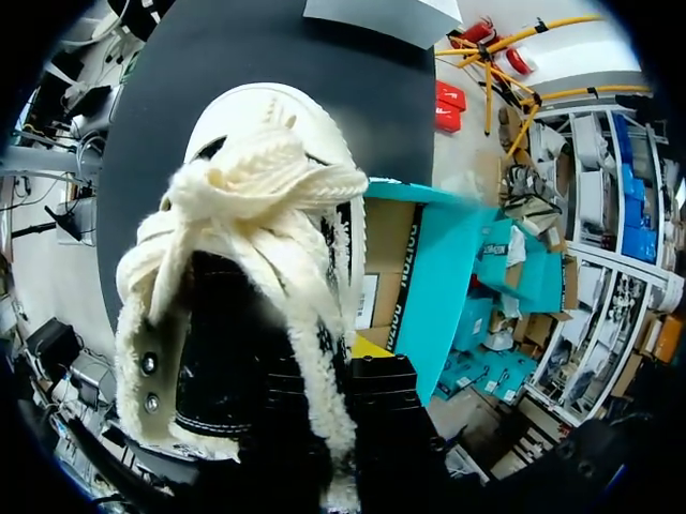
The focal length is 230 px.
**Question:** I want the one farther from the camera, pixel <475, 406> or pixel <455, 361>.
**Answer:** Pixel <475, 406> lies farther out.

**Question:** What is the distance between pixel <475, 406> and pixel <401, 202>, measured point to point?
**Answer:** approx 267.7 centimeters

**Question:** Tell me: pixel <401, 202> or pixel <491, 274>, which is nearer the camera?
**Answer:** That's pixel <401, 202>.

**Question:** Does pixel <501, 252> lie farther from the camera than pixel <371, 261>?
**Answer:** yes

